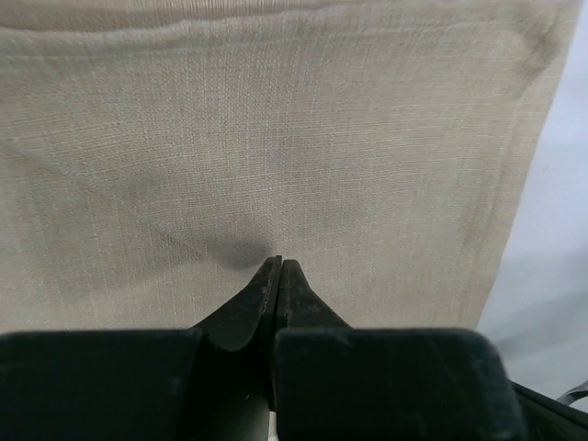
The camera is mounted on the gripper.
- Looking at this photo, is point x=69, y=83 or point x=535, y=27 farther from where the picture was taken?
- point x=535, y=27
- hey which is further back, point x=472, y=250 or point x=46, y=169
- point x=472, y=250
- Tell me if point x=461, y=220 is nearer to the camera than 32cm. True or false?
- true
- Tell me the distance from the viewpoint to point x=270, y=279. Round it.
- 11cm
